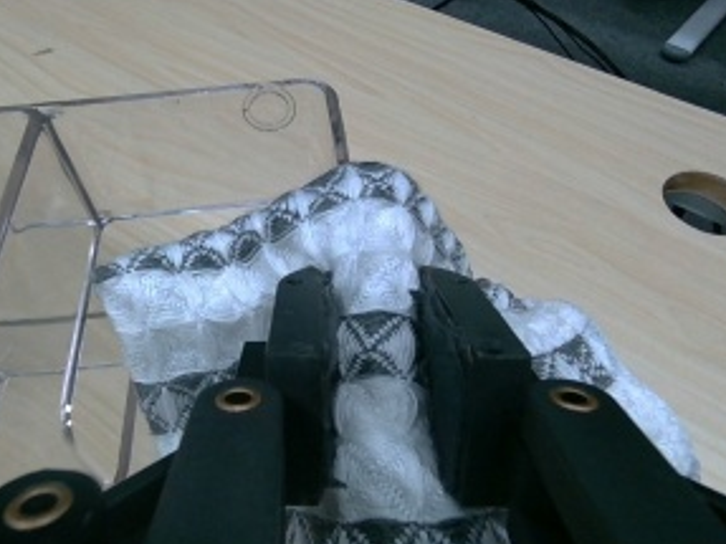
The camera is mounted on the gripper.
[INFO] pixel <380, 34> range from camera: 16.5 inches
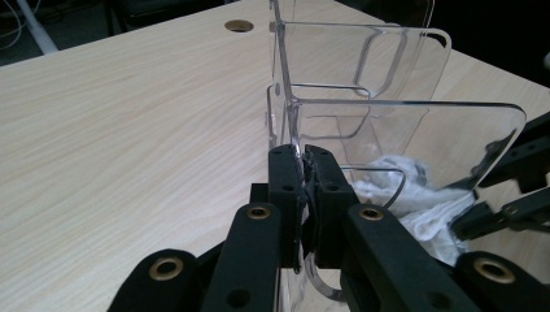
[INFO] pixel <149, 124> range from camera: 12.0 inches
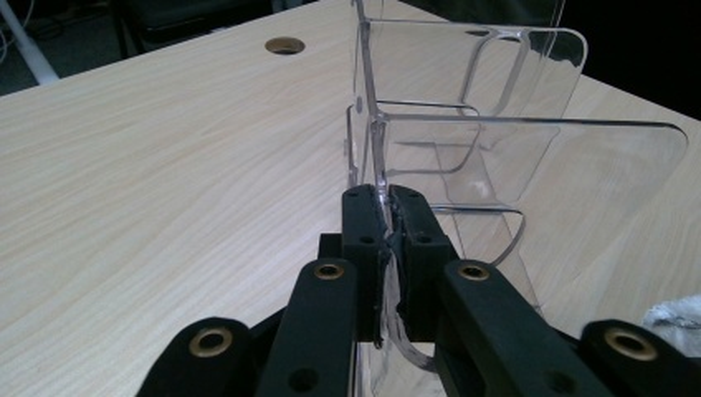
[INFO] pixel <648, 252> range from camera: 10.7 inches
